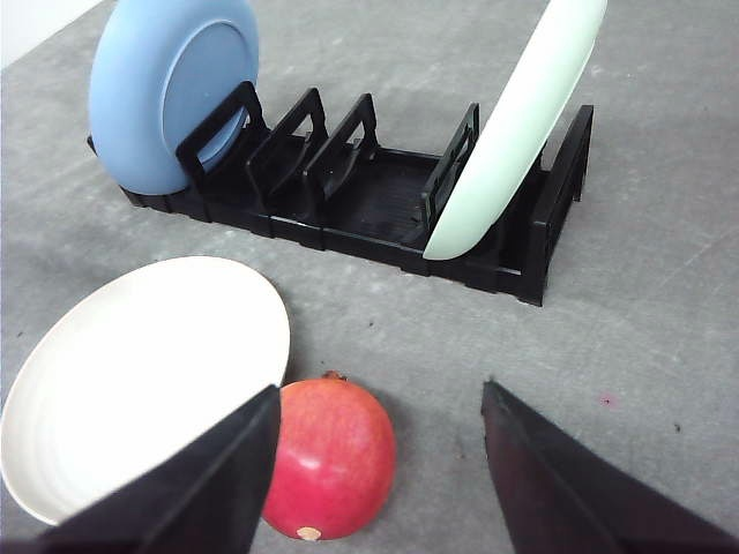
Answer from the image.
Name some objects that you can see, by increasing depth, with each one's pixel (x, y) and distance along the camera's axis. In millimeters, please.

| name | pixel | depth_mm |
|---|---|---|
| white plate | [558, 51] | 231 |
| red pomegranate | [335, 457] | 245 |
| blue plate | [161, 67] | 367 |
| white plate | [147, 362] | 387 |
| black dish rack | [344, 192] | 449 |

